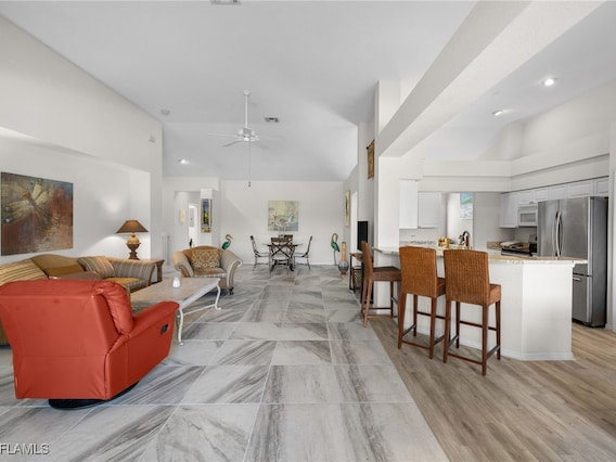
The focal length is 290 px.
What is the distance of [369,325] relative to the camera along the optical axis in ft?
12.1

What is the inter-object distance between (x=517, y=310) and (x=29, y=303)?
3.95 meters

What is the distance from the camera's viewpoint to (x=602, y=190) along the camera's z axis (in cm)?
372

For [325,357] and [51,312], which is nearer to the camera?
[51,312]

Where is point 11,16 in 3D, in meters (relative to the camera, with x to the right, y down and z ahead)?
(-3.00, -2.17, 3.08)

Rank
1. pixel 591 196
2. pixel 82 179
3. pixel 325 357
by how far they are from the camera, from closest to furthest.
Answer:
pixel 325 357 < pixel 591 196 < pixel 82 179

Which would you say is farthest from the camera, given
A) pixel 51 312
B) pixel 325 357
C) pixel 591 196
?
pixel 591 196

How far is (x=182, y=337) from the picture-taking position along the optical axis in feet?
11.1

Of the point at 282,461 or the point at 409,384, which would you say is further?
the point at 409,384

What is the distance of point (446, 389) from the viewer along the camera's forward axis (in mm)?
2252

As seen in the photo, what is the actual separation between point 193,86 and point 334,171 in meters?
4.97

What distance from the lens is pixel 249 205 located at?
31.1 ft

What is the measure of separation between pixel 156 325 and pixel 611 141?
17.6 ft

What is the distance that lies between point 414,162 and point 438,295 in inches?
86.9

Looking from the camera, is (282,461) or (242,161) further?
(242,161)

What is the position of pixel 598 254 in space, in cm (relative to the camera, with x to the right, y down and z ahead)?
(370, 30, 351)

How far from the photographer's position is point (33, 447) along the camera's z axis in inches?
70.3

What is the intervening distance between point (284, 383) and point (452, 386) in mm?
1371

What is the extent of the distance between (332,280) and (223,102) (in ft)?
14.1

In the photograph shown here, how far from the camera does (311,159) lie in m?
8.06

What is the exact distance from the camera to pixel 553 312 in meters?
2.73

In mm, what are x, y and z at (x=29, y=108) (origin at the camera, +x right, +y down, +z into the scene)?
(-3145, -1384, 3435)

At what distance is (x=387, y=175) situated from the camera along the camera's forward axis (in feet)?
13.9
